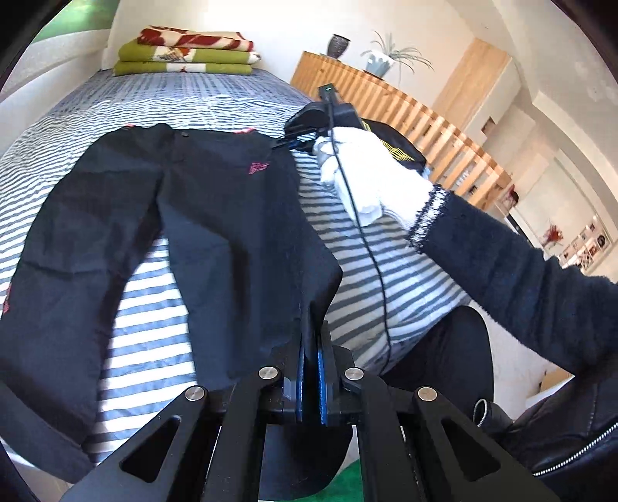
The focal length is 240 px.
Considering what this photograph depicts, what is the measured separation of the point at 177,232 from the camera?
0.910 feet

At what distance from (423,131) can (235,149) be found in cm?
72.6

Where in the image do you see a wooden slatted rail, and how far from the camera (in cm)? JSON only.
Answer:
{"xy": [405, 111], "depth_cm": 76.6}

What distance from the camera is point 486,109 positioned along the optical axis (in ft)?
3.474

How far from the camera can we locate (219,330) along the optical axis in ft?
0.689

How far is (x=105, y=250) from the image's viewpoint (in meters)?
0.218

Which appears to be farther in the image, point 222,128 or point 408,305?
point 222,128

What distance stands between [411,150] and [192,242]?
60.6cm

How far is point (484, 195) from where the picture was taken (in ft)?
2.191

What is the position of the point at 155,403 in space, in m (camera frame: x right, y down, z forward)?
(-0.159, 0.146, 0.173)

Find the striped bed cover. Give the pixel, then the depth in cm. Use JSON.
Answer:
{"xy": [154, 294], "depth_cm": 23.8}

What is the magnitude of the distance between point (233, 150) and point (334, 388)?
0.491m

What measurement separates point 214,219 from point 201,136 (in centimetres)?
29.7

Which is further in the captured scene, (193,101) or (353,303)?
(193,101)

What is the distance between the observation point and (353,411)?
0.201 feet

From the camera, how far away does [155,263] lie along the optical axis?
0.259 metres

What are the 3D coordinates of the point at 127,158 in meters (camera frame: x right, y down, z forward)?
(-0.345, -0.197, 0.318)

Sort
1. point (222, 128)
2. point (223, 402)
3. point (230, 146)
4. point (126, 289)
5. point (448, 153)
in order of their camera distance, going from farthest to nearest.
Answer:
1. point (448, 153)
2. point (222, 128)
3. point (230, 146)
4. point (126, 289)
5. point (223, 402)

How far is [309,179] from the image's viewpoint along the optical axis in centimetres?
49.3
